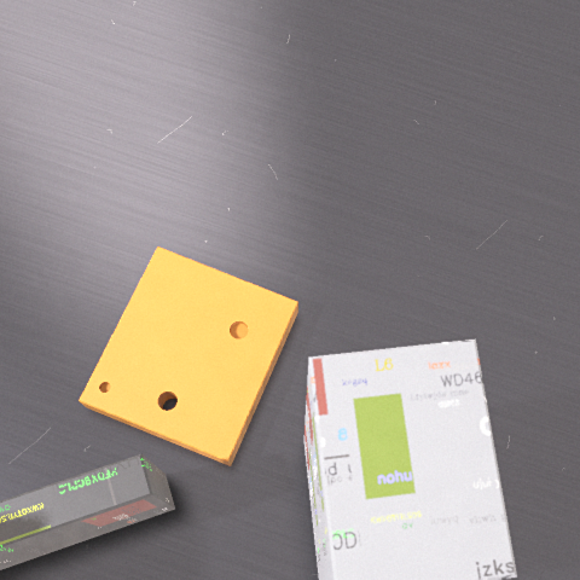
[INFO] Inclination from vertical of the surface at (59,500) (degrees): 90 deg
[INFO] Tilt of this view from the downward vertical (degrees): 19 deg
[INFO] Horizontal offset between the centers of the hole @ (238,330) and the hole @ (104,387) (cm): 6.0 cm
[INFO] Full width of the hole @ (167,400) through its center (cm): 0.8 cm
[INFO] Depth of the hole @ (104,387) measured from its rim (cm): 0.3 cm
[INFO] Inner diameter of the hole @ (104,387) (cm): 0.5 cm
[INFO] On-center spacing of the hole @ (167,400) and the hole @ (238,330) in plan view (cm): 4.2 cm
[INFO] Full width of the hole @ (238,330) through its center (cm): 0.8 cm
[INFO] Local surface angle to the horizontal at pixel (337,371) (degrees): 0 deg
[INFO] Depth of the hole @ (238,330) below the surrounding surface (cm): 0.4 cm
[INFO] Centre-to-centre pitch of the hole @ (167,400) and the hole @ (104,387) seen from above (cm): 2.7 cm
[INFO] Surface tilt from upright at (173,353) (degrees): 90 deg
